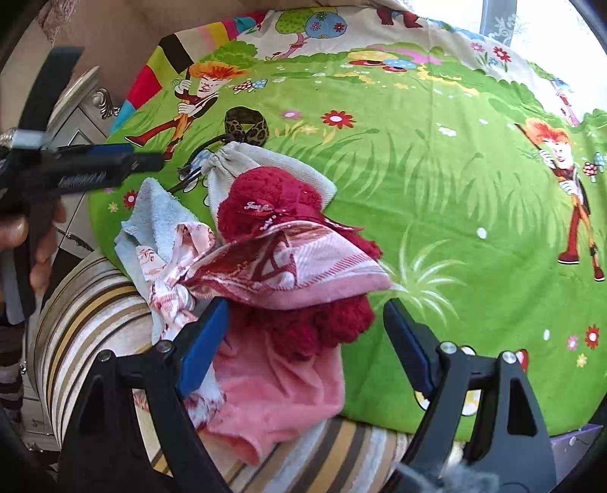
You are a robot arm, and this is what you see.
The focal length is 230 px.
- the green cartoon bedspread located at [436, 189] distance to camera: 7 inches.
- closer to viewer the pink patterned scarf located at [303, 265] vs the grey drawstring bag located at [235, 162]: The pink patterned scarf.
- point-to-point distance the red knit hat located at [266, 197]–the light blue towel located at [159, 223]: 5 inches.
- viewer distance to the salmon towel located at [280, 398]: 5 inches.
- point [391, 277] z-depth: 6 inches.
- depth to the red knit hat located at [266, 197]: 5 inches.
